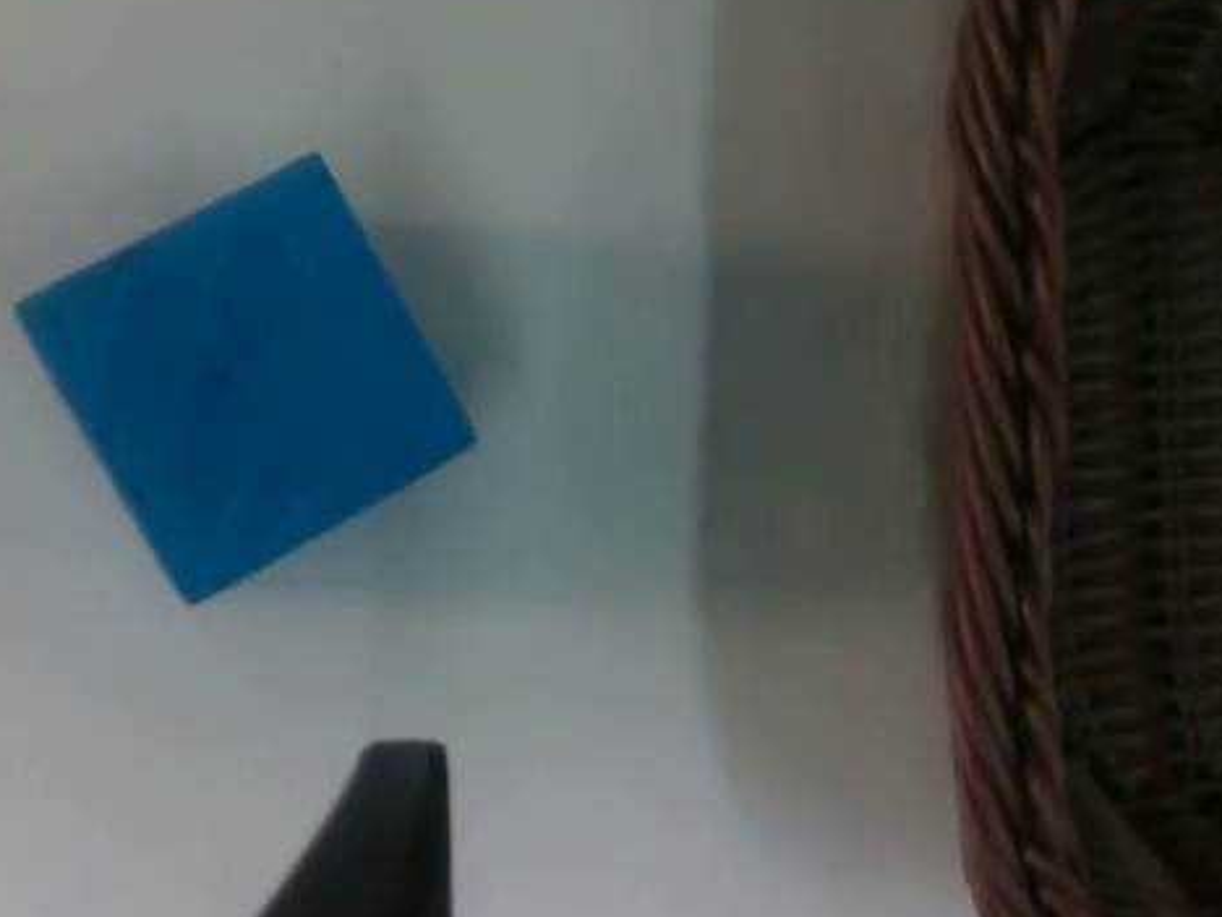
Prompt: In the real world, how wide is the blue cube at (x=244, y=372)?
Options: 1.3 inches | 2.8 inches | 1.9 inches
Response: 1.9 inches

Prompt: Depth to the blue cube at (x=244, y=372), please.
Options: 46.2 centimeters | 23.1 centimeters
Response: 23.1 centimeters

